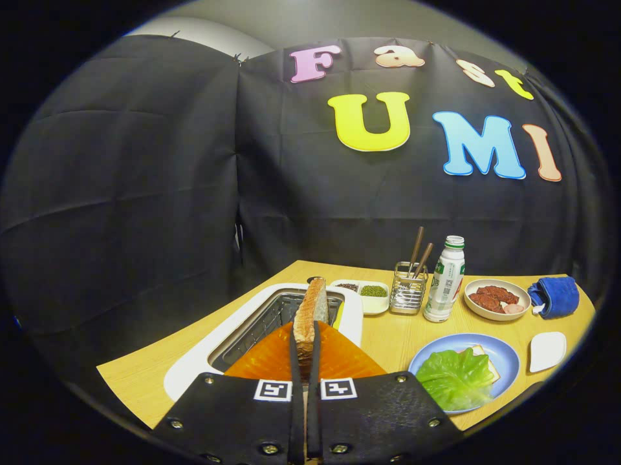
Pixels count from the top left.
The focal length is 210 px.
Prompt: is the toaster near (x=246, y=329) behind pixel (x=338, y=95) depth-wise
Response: No

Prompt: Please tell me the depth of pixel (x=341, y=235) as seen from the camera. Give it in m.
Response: 0.755m

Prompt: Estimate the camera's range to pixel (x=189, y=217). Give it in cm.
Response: 67.4cm

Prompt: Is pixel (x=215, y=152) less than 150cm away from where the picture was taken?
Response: Yes

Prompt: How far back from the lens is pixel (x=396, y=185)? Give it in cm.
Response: 66.6cm

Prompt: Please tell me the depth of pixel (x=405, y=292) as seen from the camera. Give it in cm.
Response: 39.0cm

